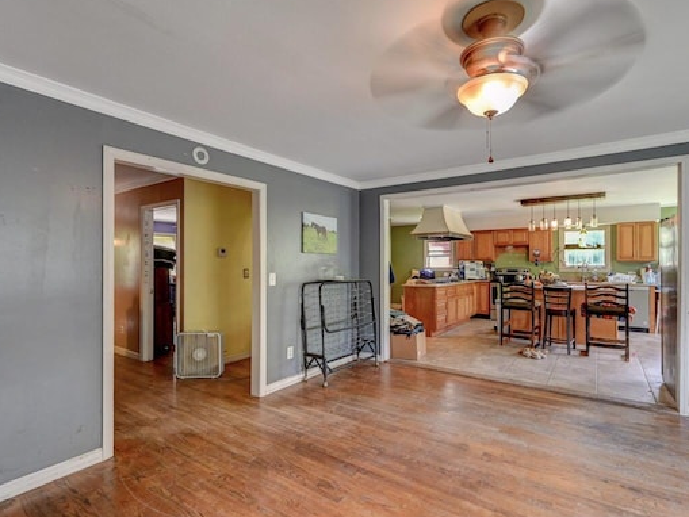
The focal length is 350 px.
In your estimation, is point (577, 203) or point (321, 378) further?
point (577, 203)

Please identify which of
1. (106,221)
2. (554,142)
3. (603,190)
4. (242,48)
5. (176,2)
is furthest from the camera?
(603,190)

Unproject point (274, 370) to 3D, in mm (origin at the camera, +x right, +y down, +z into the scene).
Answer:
(-712, 1151, 3646)

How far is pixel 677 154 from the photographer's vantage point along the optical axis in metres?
2.91

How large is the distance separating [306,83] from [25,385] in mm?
2406

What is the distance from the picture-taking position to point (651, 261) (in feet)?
21.7

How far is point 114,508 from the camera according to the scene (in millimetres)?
1903

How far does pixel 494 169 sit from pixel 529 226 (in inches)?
161

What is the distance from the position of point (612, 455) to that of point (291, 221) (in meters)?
3.36

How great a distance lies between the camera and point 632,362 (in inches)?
170

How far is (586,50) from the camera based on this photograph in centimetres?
177

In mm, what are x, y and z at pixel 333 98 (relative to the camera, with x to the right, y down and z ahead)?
(-64, -1054, 2375)

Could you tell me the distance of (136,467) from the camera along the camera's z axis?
2285 mm

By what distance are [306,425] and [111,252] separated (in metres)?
1.90

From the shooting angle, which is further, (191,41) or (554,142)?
(554,142)

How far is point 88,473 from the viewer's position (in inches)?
88.2

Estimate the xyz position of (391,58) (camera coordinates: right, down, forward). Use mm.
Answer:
(259, -1062, 1910)

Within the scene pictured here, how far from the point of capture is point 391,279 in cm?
550

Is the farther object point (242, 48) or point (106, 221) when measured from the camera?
point (106, 221)

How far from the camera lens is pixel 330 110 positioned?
2.57 m

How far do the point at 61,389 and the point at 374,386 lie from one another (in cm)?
257

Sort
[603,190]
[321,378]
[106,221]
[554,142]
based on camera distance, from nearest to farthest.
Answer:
[106,221], [554,142], [321,378], [603,190]

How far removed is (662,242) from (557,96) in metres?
2.86
